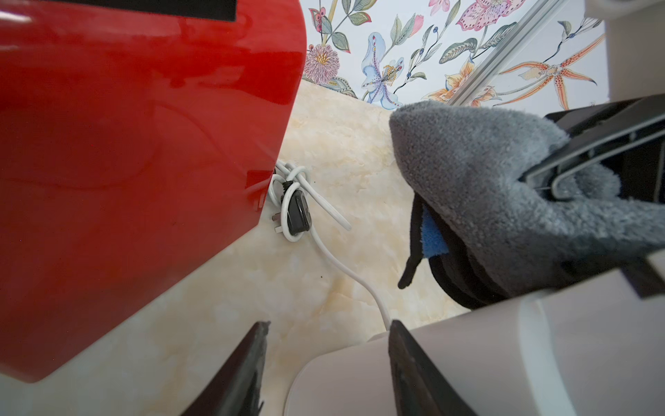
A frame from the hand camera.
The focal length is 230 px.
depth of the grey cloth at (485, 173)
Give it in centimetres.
Estimated at 9.3 centimetres.
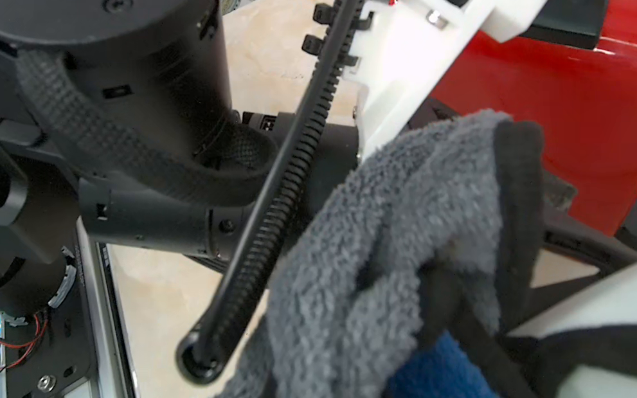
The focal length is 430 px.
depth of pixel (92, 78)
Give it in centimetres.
Estimated at 9.2 centimetres.
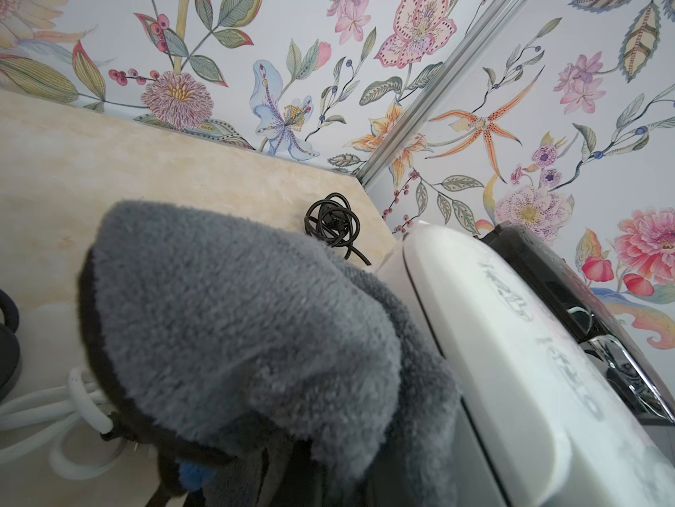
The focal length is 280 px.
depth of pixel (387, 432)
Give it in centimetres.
Estimated at 7.1 centimetres.
